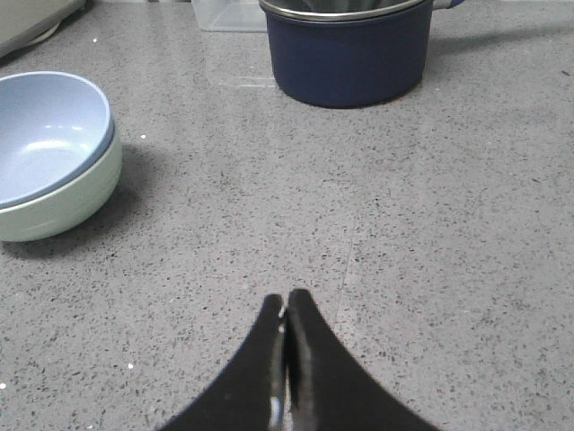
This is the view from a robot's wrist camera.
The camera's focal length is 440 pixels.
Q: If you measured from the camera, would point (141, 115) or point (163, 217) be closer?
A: Point (163, 217) is closer.
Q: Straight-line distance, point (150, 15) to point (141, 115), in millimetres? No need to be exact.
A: About 283 millimetres apart.
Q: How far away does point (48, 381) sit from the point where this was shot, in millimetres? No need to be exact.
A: Its depth is about 254 millimetres.
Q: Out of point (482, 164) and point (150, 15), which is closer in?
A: Point (482, 164) is nearer the lens.
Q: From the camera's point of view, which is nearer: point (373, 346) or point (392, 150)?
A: I'd say point (373, 346).
